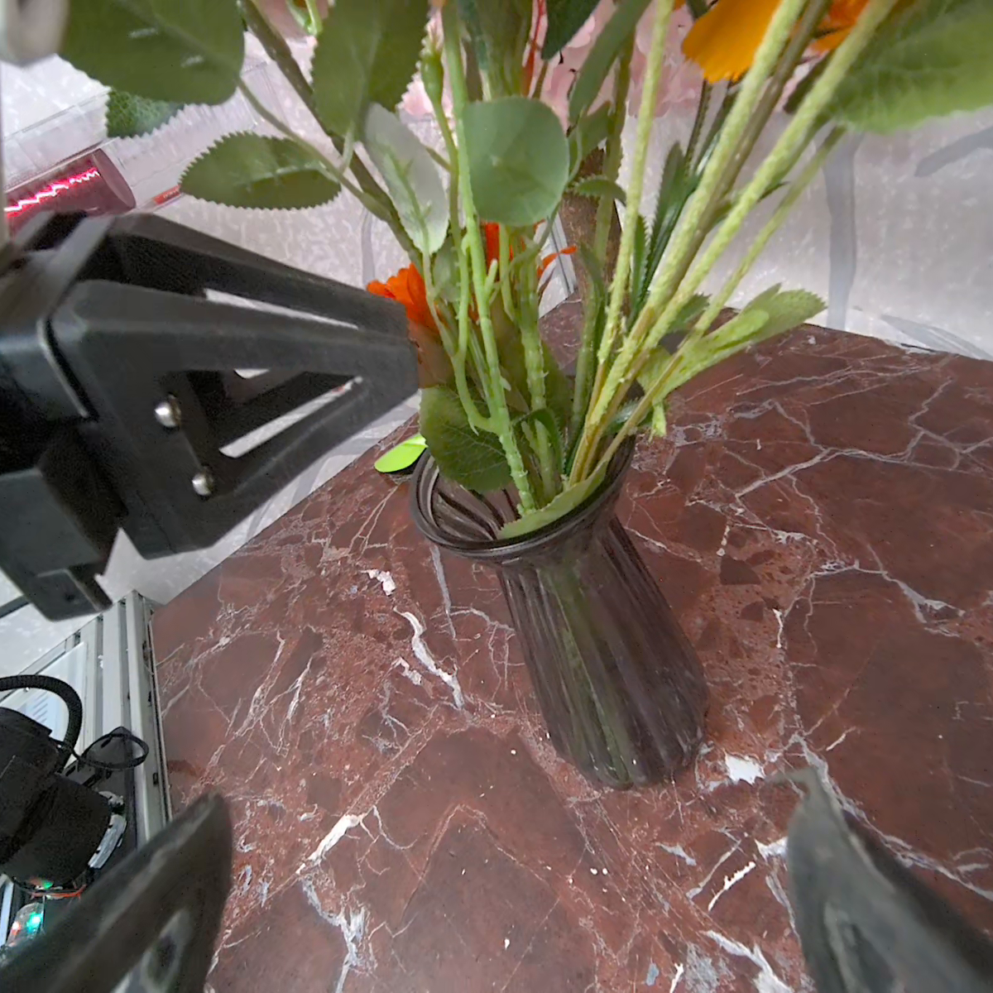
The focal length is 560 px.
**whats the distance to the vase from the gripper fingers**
~0.174 m

